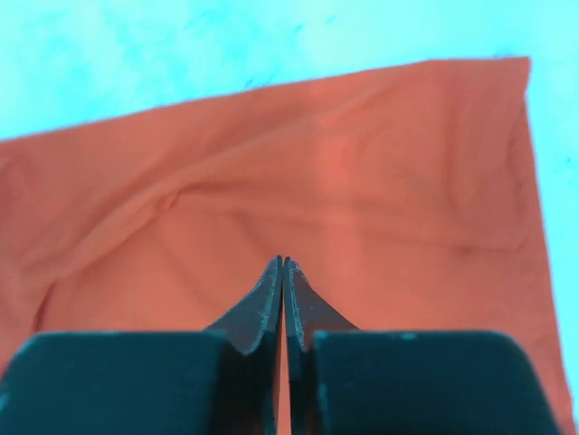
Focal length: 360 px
Question: Estimate the true distance between pixel (156,88) and pixel (45,166). Give it in m. No need to be exact.
Answer: 0.12 m.

Question: How far into the scene is pixel (240,68), counting from the camera in m? No need to be exact.
Answer: 0.28 m.

Question: If you stretched a string from pixel (356,243) straight to pixel (240,68), how long would it be in m? No need to be exact.
Answer: 0.17 m.

Question: What's farther from the viewpoint: pixel (356,243) or pixel (59,59)?
Answer: Pixel (59,59).

